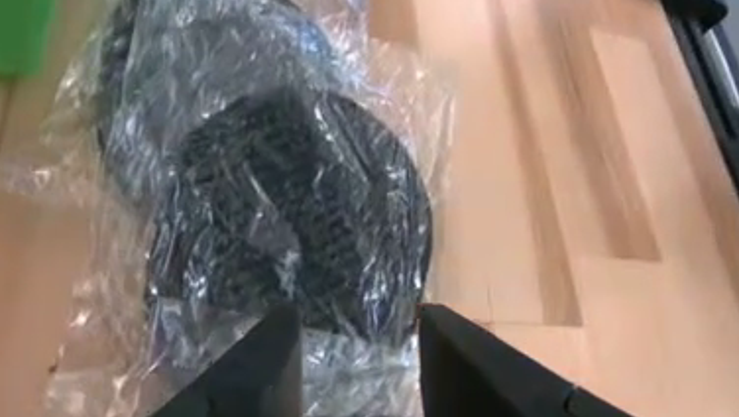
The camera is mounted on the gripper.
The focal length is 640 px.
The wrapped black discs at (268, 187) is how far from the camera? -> about 0.167 m
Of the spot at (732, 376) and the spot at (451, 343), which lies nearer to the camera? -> the spot at (451, 343)
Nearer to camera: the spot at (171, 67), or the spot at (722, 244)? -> the spot at (171, 67)
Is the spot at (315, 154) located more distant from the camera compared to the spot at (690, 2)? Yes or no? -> no
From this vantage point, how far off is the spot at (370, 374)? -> about 0.158 m
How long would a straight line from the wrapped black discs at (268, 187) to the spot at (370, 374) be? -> about 0.055 m
